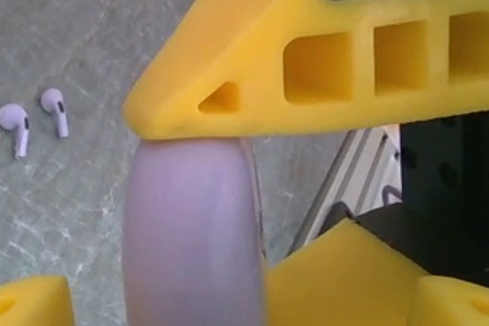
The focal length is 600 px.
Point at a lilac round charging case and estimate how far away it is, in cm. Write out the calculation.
Location: (196, 280)
Endpoints: (124, 282), (263, 278)
Span in the image = √((263 − 124)² + (282 − 278)²) = 139 px
True span ≈ 2.0 cm
Distance from the camera = focal length × true span / span in the image = 600 × 2.0 / 139 = 8.6 cm
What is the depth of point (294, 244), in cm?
53.2
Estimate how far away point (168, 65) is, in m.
0.10
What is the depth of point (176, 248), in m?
0.08
